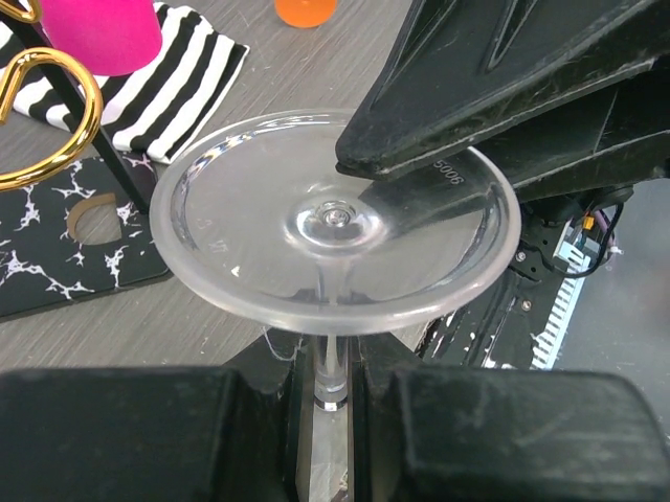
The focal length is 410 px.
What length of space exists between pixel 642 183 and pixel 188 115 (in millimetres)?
577

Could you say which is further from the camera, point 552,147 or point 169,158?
point 169,158

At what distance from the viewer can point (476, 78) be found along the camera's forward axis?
0.272 ft

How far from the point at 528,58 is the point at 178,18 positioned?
52.0cm

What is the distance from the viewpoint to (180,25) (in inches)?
18.89

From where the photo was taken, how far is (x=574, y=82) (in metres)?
0.08

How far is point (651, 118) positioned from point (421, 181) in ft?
0.19

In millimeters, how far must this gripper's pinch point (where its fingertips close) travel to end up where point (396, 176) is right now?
72

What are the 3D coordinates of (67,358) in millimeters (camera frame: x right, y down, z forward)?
(-237, 94, 359)

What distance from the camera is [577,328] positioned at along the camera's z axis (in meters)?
0.45

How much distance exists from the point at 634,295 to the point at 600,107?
0.48 meters

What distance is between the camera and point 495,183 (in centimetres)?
9.9

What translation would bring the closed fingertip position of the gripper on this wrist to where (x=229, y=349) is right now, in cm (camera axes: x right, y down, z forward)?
(-9.7, 7.4, 23.5)

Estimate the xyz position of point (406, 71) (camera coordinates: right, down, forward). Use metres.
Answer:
(0.017, -0.042, 0.095)

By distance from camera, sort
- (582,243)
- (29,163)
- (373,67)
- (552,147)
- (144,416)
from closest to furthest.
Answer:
(144,416) < (552,147) < (29,163) < (582,243) < (373,67)

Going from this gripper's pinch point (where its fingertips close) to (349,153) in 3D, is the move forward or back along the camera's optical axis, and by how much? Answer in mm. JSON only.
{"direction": "back", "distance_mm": 60}

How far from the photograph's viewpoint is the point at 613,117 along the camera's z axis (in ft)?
0.33

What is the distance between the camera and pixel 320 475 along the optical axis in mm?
360

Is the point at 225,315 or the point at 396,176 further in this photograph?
the point at 225,315

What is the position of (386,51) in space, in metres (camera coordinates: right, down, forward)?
(0.068, -0.265, 0.539)

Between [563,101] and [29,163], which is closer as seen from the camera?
[563,101]

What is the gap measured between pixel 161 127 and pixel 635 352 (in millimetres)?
574

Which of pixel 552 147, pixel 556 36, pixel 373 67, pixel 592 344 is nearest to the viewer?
pixel 556 36

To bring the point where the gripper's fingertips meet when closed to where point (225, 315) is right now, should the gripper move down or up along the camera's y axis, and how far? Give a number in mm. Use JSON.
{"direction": "down", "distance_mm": 43}

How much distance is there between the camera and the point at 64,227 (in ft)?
1.24

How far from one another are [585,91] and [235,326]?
358mm

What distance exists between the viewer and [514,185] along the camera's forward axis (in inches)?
3.88
